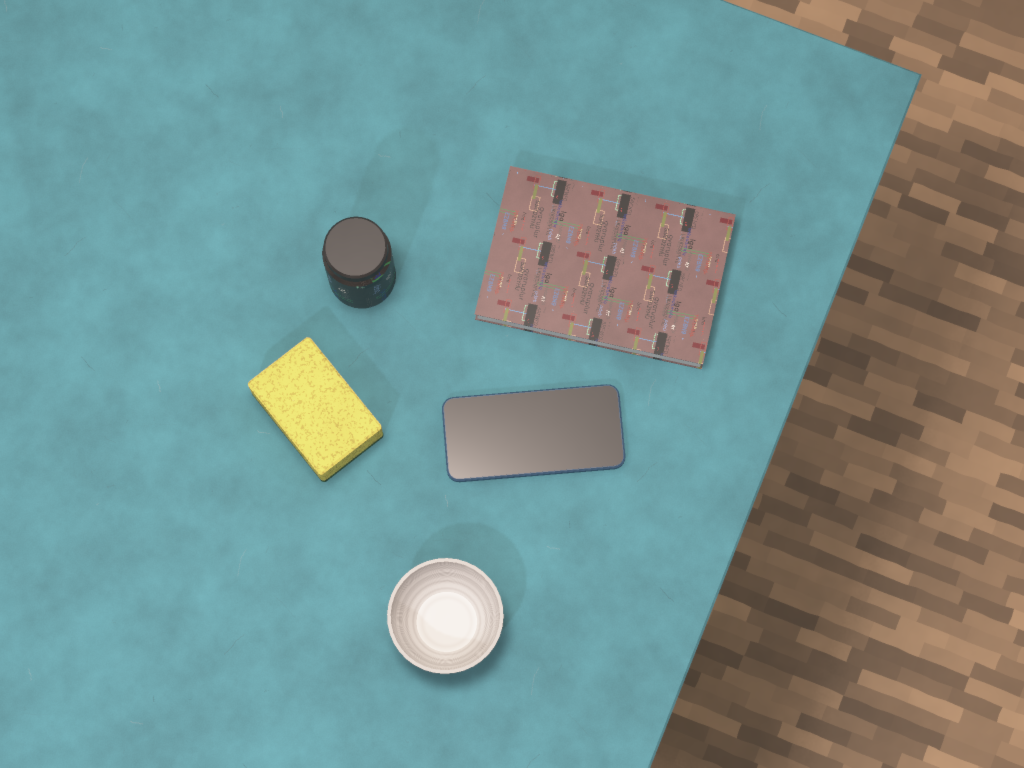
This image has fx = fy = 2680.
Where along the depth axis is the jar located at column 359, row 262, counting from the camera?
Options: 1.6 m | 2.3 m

2.3 m

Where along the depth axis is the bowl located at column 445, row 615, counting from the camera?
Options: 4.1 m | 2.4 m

2.4 m

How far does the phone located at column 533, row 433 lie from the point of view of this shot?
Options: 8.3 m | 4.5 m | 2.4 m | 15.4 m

2.4 m

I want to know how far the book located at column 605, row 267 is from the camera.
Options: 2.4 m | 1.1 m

2.4 m

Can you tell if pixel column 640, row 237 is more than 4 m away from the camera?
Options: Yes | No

No

